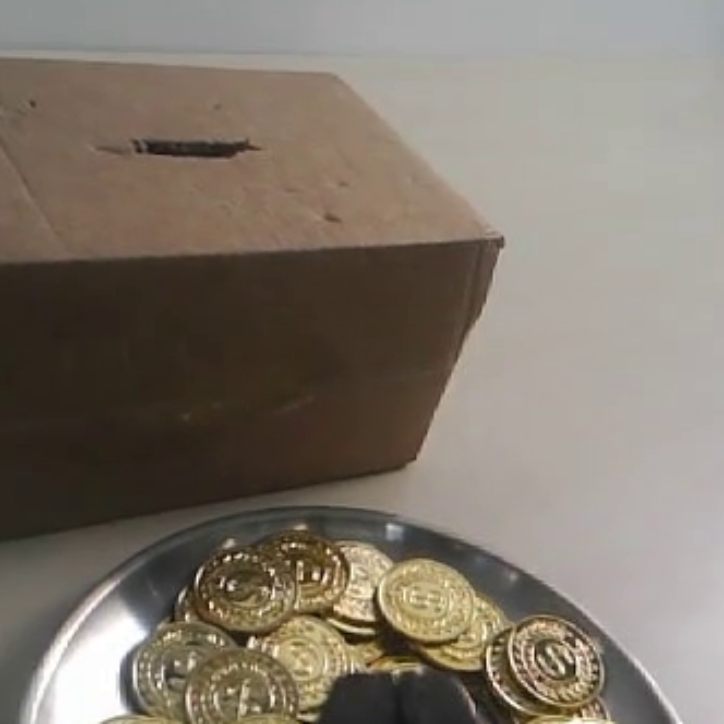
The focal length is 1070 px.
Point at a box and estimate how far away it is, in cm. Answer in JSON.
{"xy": [125, 288], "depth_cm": 30.3}
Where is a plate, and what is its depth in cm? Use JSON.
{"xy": [77, 688], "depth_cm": 29.8}
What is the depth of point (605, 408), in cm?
50.2
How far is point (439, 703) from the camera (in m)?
0.11
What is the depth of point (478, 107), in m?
0.76
